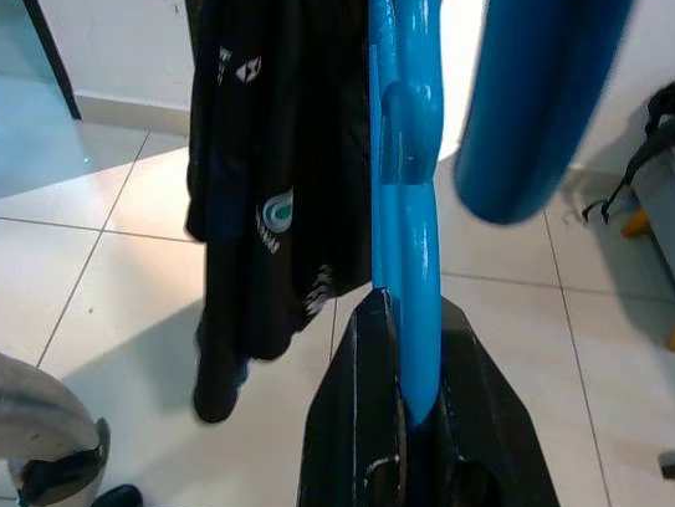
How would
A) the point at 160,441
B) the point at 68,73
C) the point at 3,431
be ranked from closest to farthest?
the point at 3,431 → the point at 160,441 → the point at 68,73

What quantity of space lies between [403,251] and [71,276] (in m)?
1.166

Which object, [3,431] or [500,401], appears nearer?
[500,401]

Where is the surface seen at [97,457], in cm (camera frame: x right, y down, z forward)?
(-27.4, 23.4, 59.6)

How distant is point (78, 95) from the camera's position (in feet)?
4.251

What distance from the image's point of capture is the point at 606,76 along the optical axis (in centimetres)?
7.4

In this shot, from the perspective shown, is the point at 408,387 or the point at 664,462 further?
the point at 664,462

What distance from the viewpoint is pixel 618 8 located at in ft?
0.224

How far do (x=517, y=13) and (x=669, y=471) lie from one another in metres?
1.165

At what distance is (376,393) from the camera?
2.79 inches

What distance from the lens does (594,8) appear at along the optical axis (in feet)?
0.223

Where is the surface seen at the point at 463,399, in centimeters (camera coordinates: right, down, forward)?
(1.7, 2.0, 6.9)

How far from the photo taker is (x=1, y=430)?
459mm

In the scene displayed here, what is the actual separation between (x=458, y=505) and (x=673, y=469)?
1150 mm

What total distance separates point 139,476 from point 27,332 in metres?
0.371

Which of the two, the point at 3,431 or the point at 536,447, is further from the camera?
the point at 3,431

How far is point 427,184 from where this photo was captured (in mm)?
83

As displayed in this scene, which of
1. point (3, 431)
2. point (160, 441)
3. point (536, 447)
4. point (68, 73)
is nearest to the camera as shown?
point (536, 447)

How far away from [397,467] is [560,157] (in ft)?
0.168

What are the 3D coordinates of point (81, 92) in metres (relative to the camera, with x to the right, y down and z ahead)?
(-0.648, -0.409, 1.293)

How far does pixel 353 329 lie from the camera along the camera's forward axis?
0.280 feet

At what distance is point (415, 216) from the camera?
8.0 centimetres

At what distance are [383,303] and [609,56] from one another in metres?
0.053
